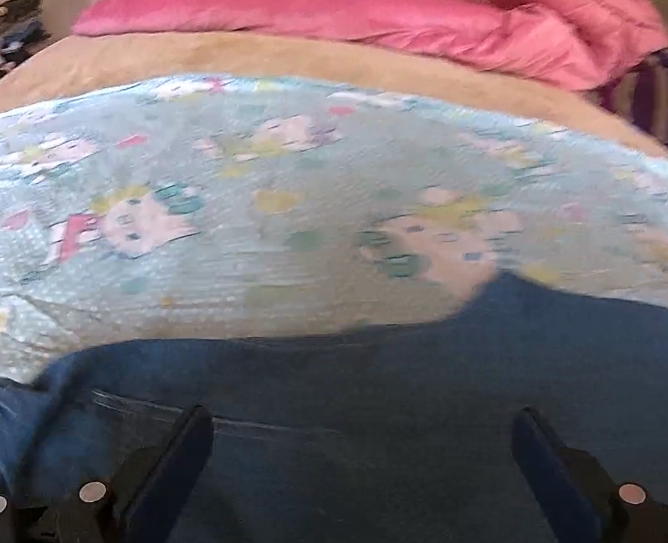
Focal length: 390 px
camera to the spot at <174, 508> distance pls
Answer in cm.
7.5 cm
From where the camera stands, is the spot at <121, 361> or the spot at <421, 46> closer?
the spot at <121, 361>
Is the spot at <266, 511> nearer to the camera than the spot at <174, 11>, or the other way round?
the spot at <266, 511>
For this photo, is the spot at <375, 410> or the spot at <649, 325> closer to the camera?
the spot at <375, 410>
